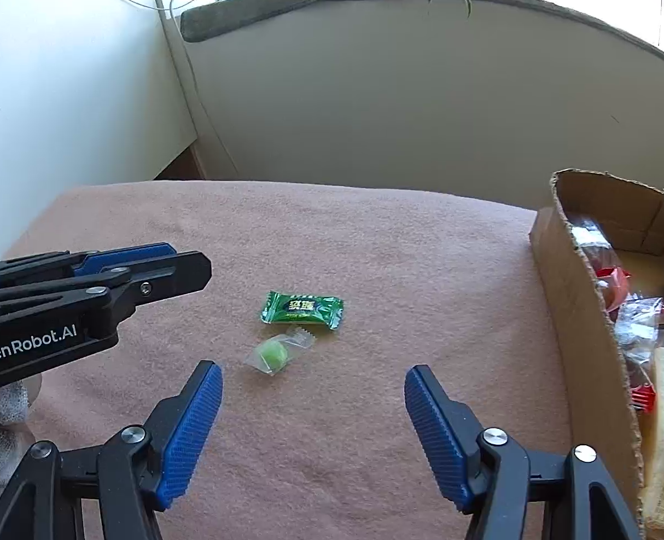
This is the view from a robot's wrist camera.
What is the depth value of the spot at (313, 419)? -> 6.2 in.
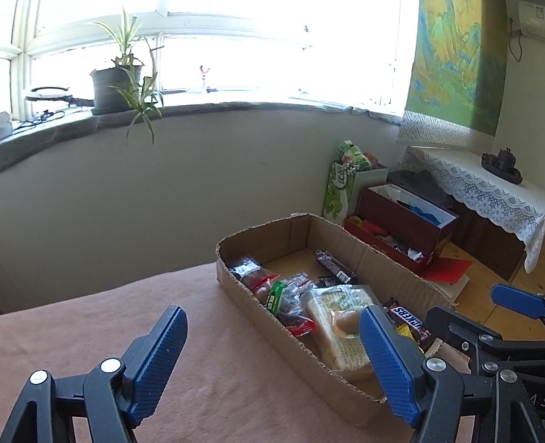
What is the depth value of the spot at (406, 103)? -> 36.9 in.
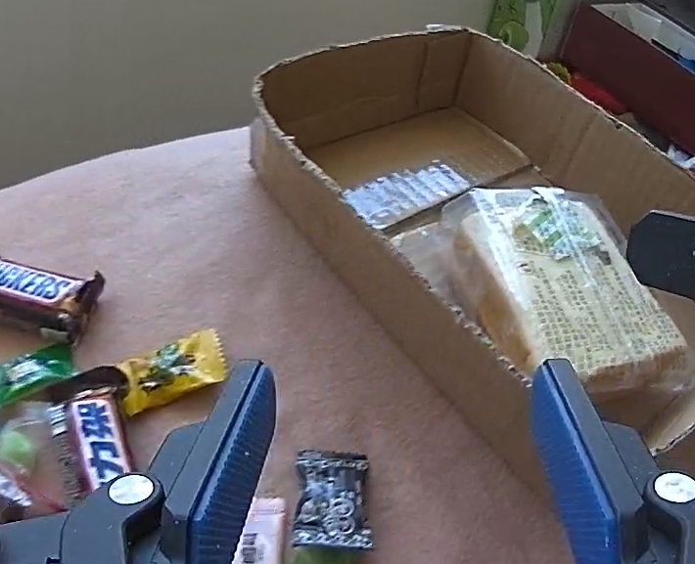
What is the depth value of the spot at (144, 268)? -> 11.1 in.
